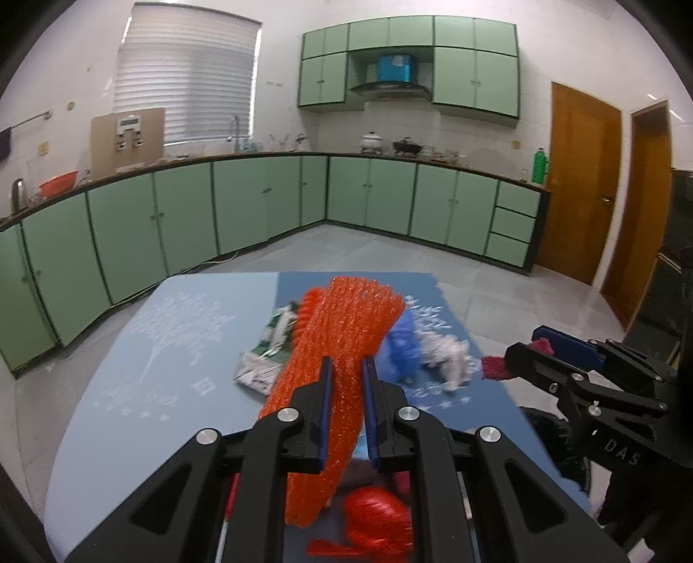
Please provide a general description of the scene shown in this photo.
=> The photo shows a kitchen with pale green cabinets, a long curved-looking counter, white walls and wooden doors. In the foreground, a blue table with white printed designs holds a cluster of orange, blue, white and red items. Black robotic equipment is visible along the bottom and right side of the view.
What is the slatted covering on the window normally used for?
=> It is normally used to control light and provide privacy.
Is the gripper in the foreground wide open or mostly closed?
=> The gripper is mostly closed, with only a narrow gap between its two dark fingers.
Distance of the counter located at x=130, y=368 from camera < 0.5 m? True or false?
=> True.
